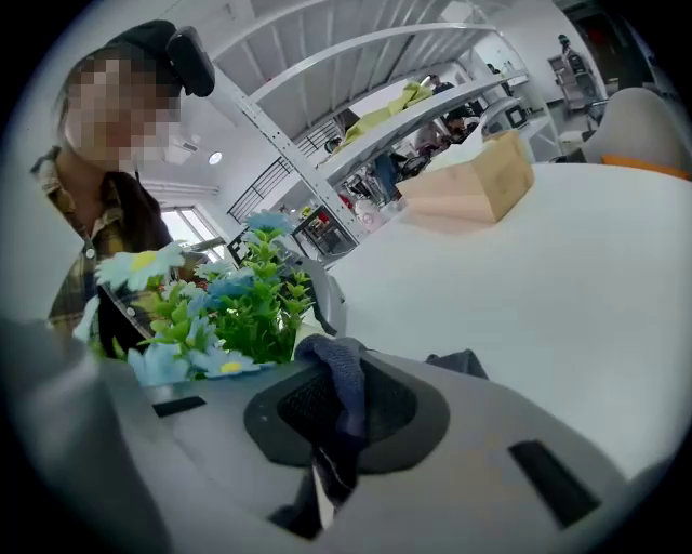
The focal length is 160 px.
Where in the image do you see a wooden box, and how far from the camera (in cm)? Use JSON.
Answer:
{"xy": [476, 183], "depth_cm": 14.2}

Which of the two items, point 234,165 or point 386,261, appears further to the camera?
point 234,165

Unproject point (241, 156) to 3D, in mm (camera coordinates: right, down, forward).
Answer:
(-4363, -4608, 4968)

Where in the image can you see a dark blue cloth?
(337,388)

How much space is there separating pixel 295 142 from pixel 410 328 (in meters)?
1.304

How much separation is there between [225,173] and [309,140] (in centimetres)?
374.8

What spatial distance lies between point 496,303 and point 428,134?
10.891 feet

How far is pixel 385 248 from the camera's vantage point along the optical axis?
333 mm

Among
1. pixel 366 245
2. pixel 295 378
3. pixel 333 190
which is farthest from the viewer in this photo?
pixel 333 190

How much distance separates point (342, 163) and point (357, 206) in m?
0.263

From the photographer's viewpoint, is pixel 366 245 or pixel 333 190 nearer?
pixel 366 245

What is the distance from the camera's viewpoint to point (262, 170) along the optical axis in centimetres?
547.5

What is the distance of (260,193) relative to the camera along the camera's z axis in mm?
5968

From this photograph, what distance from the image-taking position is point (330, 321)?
15.6cm

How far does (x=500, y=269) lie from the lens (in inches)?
4.78

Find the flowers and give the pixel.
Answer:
(234, 307)

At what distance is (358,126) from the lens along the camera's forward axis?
650 mm

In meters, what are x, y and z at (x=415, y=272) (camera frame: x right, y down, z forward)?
(0.086, 0.000, 0.209)

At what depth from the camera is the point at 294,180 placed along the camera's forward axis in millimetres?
5982

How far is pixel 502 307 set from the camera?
0.100 m
